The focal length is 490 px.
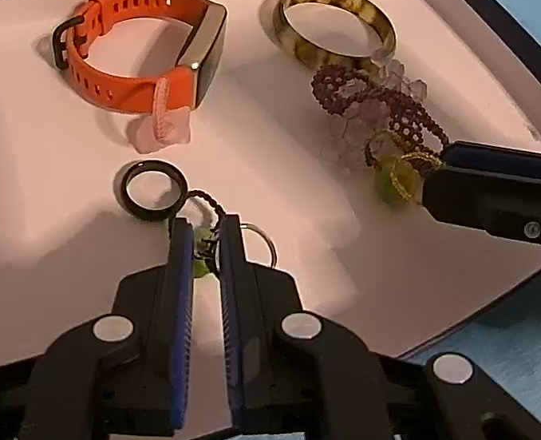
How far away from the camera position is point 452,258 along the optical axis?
0.174 meters

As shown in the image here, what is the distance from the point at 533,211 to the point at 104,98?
0.485 feet

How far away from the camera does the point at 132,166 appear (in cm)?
16.3

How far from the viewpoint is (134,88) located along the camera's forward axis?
16.1 cm

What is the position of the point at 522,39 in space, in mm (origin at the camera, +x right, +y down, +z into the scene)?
(137, -86, 224)

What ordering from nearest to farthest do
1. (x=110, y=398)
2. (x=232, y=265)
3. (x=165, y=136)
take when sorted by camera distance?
(x=110, y=398)
(x=232, y=265)
(x=165, y=136)

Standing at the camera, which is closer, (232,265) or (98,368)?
(98,368)

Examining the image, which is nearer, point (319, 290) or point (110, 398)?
point (110, 398)

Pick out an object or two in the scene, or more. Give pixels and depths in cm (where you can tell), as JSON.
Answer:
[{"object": "keyring charm", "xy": [204, 251]}, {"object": "bangle", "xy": [333, 28]}, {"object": "orange smartwatch", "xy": [138, 56], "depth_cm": 18.8}]

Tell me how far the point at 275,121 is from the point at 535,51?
0.485 feet

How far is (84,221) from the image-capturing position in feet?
0.486

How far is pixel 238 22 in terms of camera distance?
0.213 m

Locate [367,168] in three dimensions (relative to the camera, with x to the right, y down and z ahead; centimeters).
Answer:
(3.7, -1.8, 18.4)

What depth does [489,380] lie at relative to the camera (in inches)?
2.93

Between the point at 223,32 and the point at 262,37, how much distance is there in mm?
35

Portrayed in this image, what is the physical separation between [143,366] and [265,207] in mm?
95

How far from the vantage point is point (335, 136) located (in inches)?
7.37

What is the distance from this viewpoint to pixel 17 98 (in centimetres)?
16.3
